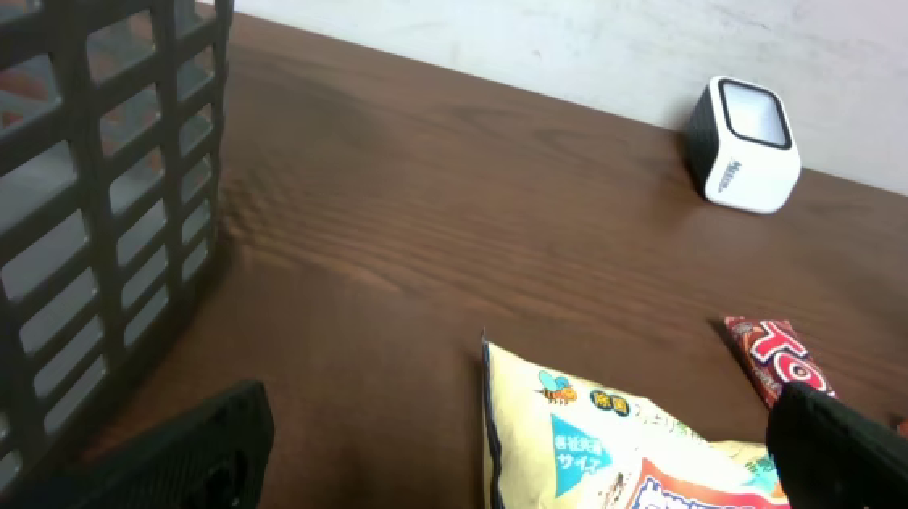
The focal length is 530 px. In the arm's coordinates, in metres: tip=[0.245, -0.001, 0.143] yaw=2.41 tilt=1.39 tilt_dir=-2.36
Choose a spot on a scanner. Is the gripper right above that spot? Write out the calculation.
Scanner: at (747, 145)
Spot straight below the gripper: below the image
Offset right in the image ≈ 0.239 m
Offset up in the image ≈ 0.365 m
Image right, in the arm's axes = (cos(yaw), sin(yaw)) = (cos(2.41), sin(2.41)) = (-0.744, 0.668)
Image up, in the arm's axes = (-sin(yaw), cos(yaw)) = (-0.668, -0.744)
Move = offset right * image right + offset up * image up = 0.239 * (-0.744, 0.668) + 0.365 * (-0.668, -0.744) = (-0.422, -0.112) m
New position = tip + move = (0.245, -0.001) + (-0.422, -0.112) = (-0.177, -0.113) m
Length of the move = sqrt((-0.422)^2 + (-0.112)^2) = 0.437 m
Lined up (within 0.02 m)? 0.437 >= 0.02, so no
